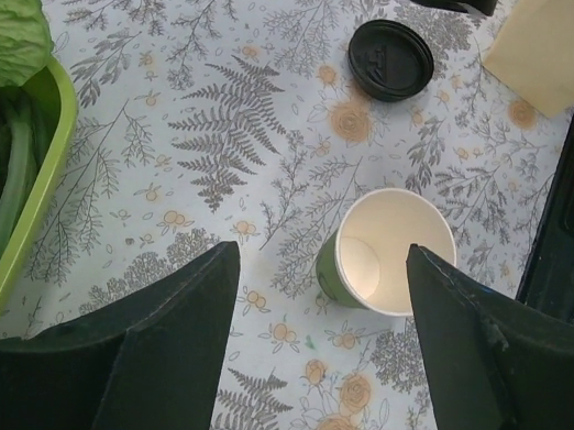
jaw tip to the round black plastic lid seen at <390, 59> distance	35cm.
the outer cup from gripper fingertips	25cm.
